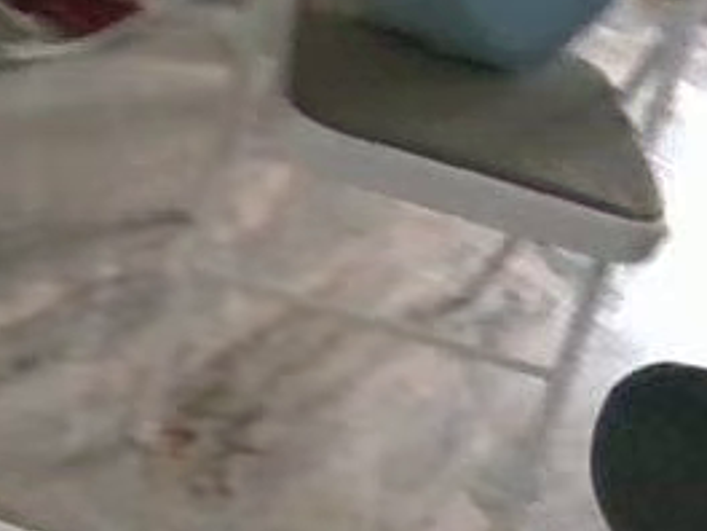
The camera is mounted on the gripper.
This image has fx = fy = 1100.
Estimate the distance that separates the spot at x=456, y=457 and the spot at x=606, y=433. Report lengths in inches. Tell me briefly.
The estimated distance from the spot at x=606, y=433 to the spot at x=456, y=457 is 44.7 in.
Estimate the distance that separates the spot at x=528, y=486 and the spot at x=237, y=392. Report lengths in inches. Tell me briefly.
The estimated distance from the spot at x=237, y=392 to the spot at x=528, y=486 is 13.3 in.
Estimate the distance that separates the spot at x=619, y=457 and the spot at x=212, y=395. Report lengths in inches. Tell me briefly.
The estimated distance from the spot at x=212, y=395 to the spot at x=619, y=457 is 42.2 in.
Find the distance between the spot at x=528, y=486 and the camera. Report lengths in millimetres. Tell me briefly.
From where the picture was taken, the spot at x=528, y=486 is about 1216 mm away.
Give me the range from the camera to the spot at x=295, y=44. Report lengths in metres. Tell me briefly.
The z-distance from the camera to the spot at x=295, y=44 is 0.974 m.
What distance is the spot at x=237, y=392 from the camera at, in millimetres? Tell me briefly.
From where the picture was taken, the spot at x=237, y=392 is about 1171 mm away.
